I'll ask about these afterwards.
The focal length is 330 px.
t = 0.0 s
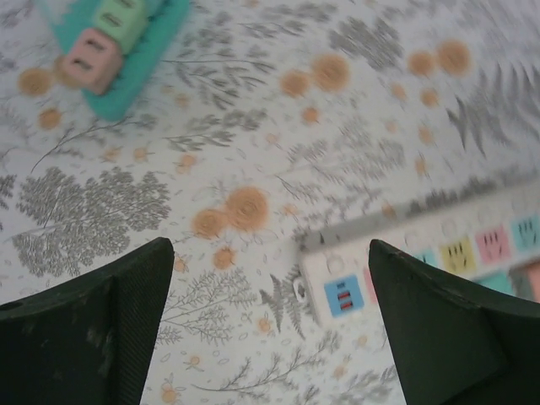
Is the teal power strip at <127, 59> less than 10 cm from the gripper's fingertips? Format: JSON {"answer": false}
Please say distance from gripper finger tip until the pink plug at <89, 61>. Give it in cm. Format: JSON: {"answer_cm": 21.8}
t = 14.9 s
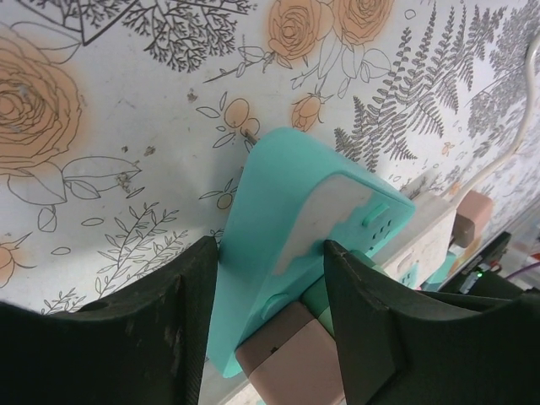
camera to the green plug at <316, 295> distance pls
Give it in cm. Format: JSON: {"answer_cm": 16.5}
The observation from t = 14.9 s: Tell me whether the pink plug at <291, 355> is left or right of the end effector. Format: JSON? {"answer": "right"}
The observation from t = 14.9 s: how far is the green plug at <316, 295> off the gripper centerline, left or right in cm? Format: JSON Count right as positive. {"right_cm": 2.4}
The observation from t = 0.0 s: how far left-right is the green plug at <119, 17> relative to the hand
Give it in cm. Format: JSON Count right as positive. {"right_cm": -12.1}
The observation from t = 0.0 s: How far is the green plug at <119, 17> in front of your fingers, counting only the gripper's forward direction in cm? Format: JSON {"answer_cm": 19.7}
